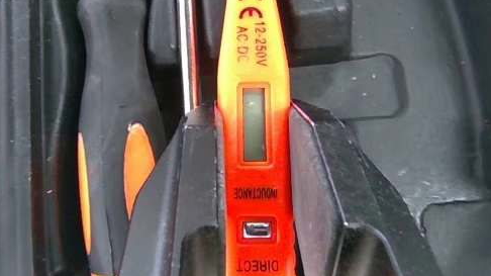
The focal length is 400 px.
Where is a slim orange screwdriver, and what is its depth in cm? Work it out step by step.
Location: (253, 67)
Opposite edges: (219, 88), (289, 86)
Size in the image = √((289 − 219)² + (88 − 86)²) = 70 px
Physical size ≈ 1.7 cm
Distance from the camera = focal length × physical size ÷ size in the image = 400 × 1.7 ÷ 70 = 9.7 cm
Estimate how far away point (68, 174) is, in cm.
10.5
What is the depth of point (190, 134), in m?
0.08
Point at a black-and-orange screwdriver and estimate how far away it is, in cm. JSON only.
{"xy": [122, 140], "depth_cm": 9.9}
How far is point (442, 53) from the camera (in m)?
0.12
